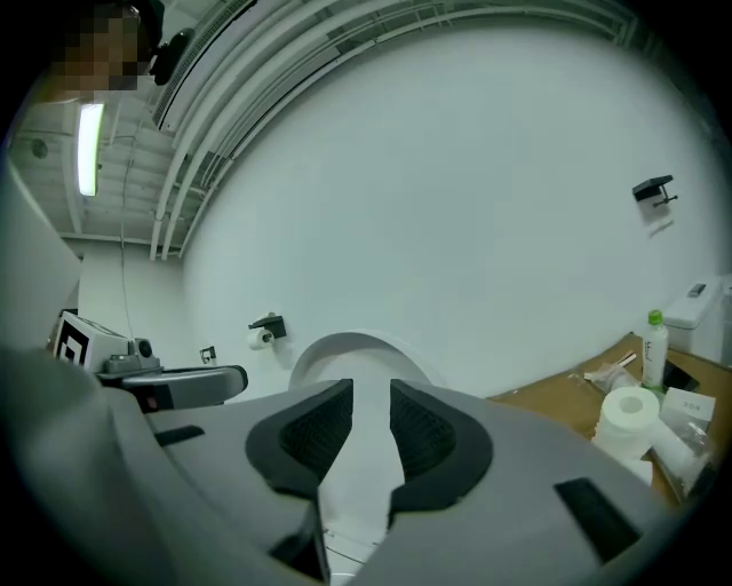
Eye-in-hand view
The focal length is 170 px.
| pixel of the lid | 353,350 |
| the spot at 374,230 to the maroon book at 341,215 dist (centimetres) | Not in the image |
